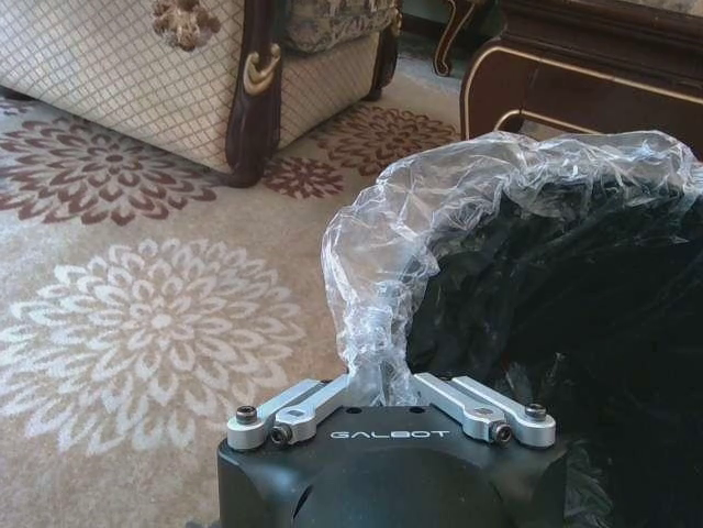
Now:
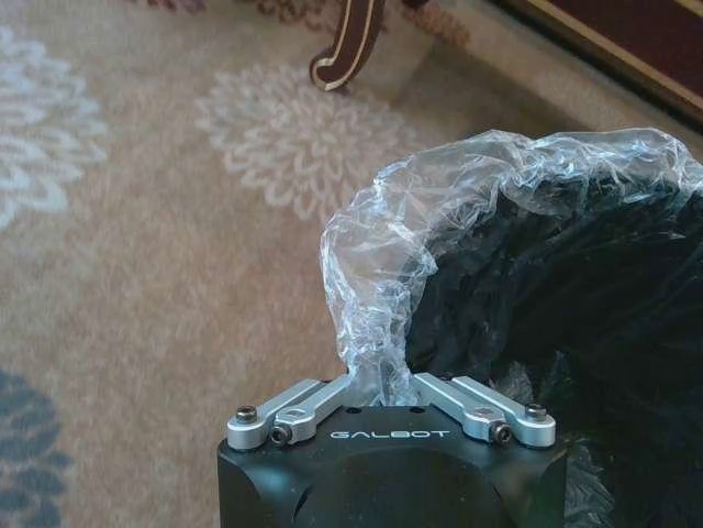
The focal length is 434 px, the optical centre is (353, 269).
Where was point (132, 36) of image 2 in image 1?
[298, 226]
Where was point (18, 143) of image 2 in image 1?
[245, 333]
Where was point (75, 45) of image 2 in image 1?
[263, 244]
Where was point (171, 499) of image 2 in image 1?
out of view
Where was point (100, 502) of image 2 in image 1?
out of view
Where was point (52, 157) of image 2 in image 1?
[269, 341]
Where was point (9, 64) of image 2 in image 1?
[227, 270]
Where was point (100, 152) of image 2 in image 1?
[299, 330]
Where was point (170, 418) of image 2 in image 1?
out of view
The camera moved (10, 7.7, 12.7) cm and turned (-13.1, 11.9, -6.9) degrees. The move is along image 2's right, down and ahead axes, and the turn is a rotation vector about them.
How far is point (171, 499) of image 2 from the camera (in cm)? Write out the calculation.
In image 1: out of view, so can't triangulate
Depth ≈ 39.6 cm
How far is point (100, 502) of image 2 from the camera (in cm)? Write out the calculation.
In image 1: out of view, so can't triangulate
Depth ≈ 37.6 cm
